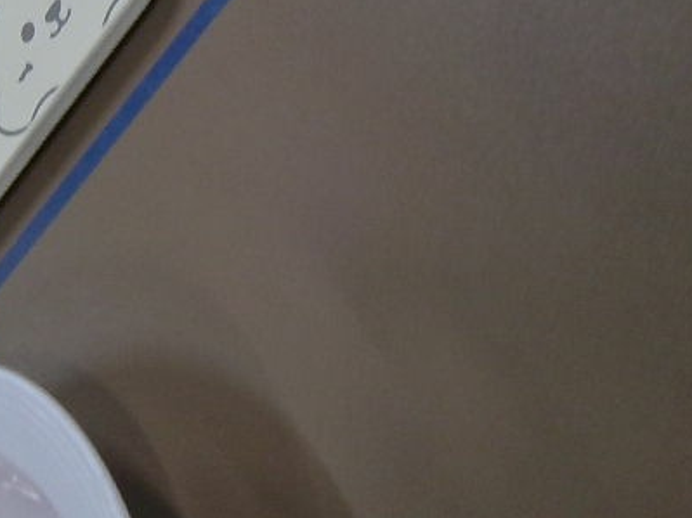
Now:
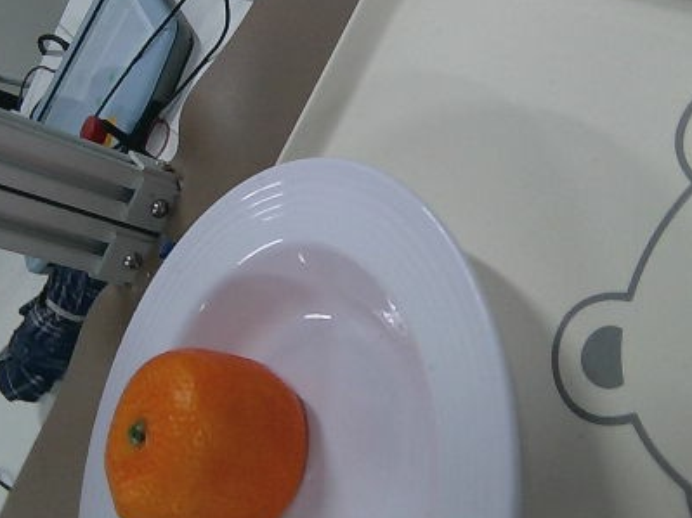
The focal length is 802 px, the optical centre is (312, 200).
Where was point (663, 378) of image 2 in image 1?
[2, 32]
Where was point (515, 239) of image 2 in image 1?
out of view
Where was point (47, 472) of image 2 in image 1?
out of view
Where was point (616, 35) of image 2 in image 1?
out of view
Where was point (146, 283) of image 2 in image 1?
out of view
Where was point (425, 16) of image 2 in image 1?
out of view
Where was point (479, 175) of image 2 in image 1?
out of view
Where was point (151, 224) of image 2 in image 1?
out of view
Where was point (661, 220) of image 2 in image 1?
out of view
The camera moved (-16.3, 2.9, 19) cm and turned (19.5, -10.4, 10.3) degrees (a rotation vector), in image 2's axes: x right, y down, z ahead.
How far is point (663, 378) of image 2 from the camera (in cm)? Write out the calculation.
In image 1: (2, 32)
Lens distortion: small
Corrected for the turn = (2, 32) rotated by (-19.5, 10.4, -10.3) degrees = (162, 351)
Disparity in x = 162 - 663 = -501 px
Pixels from centre = 162 - 312 = -150 px
Depth = (focal length * move right - pixels from centre * move ahead) / disparity = (802 * (-16.3) - (-150) * 19) / (-501) = (-13072.6 - (-2850)) / (-501) = -10222.6 / (-501) = 20.4 cm
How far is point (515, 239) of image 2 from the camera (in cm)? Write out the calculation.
In image 1: out of view, so can't triangulate
Estimated depth ≈ 25.3 cm
